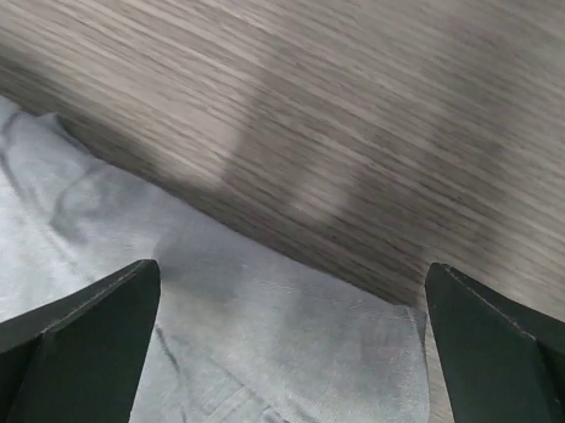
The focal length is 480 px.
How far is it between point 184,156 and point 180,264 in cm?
4.0

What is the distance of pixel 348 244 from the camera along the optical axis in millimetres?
173

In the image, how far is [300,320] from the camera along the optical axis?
0.171 meters

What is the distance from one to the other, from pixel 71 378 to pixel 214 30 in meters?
0.121

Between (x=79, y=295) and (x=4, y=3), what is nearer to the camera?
(x=79, y=295)

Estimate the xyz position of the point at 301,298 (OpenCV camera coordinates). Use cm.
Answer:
(0.7, 3.1, 17.1)

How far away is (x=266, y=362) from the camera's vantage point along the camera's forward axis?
173mm

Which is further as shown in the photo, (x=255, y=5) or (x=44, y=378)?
(x=255, y=5)

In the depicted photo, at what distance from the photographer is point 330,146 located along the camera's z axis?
167mm

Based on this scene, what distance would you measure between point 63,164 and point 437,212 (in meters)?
0.134

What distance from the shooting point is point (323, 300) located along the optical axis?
0.171 m

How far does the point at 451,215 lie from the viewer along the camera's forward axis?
6.44 inches

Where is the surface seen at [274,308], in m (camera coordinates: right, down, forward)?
(-0.003, 0.035, 0.171)

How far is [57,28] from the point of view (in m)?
0.177

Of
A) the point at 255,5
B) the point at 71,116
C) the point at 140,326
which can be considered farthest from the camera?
the point at 71,116

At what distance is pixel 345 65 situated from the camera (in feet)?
0.524

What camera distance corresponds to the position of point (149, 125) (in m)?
0.178

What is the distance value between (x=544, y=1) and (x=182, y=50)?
120 mm

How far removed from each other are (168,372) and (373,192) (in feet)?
0.338

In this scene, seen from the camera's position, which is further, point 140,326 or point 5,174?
point 5,174

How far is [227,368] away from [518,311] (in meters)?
0.113

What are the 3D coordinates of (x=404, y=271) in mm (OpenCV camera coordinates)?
(44, 22, 171)

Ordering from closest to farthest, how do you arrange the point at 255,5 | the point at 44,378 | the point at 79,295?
1. the point at 44,378
2. the point at 79,295
3. the point at 255,5
